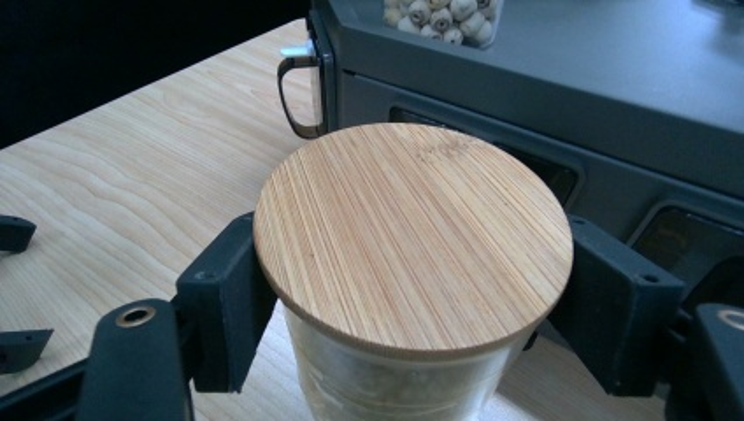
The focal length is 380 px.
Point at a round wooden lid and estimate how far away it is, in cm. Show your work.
Location: (411, 232)
Edges: (255, 240), (571, 240)
Span in pixels = 571 - 255 = 316 px
True span ≈ 5.4 cm
Depth = focal length · true span / span in pixels = 380 · 5.4 / 316 = 6.5 cm
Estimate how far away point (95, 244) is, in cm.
26.6
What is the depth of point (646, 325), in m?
0.064
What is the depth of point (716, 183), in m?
0.119
